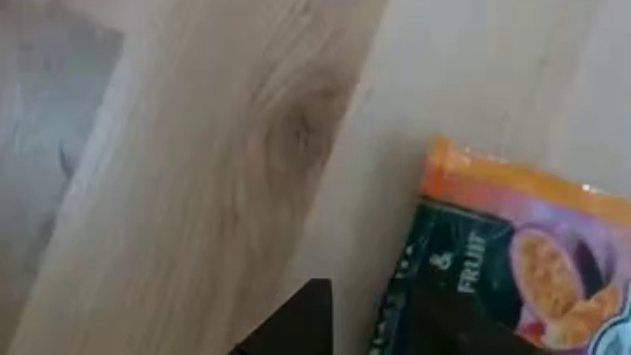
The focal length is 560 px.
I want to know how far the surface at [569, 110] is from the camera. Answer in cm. Looks like 12.4 centimeters.
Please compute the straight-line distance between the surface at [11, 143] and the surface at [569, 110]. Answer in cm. About 11.3 centimeters, straight-line.
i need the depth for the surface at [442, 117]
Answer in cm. 11.8 centimeters from the camera.
